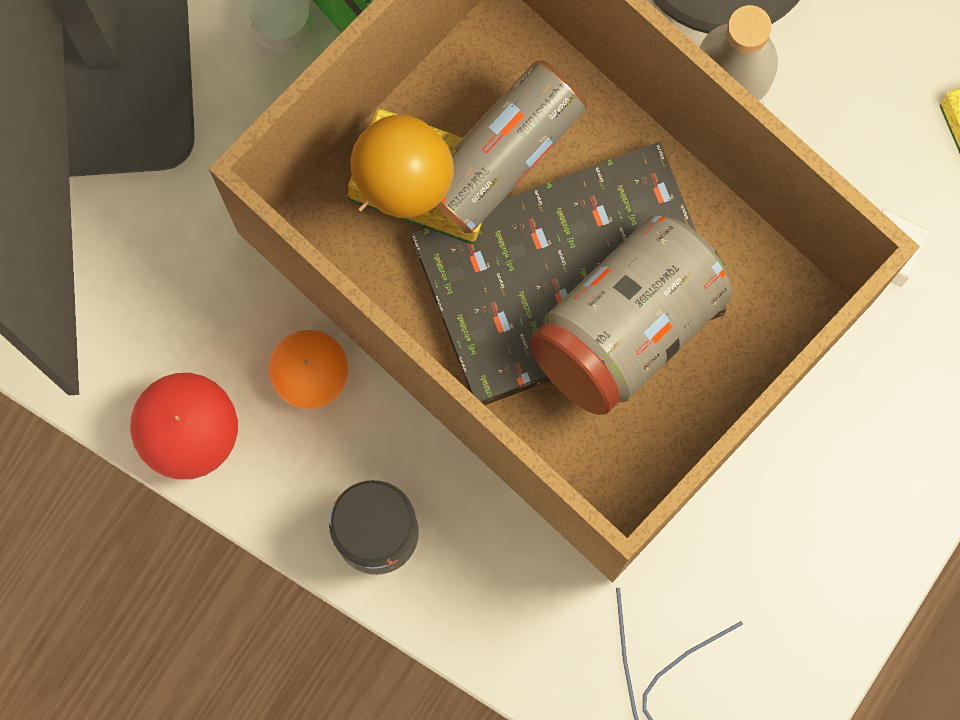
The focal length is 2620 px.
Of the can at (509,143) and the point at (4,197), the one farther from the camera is the can at (509,143).
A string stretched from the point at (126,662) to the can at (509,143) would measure 0.91 m.
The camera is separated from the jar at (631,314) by 1.90 m.
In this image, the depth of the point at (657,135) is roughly 2.06 m.
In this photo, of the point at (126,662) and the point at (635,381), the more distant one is the point at (126,662).
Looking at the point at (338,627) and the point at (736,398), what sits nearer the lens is the point at (736,398).
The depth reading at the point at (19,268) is 1.67 m.
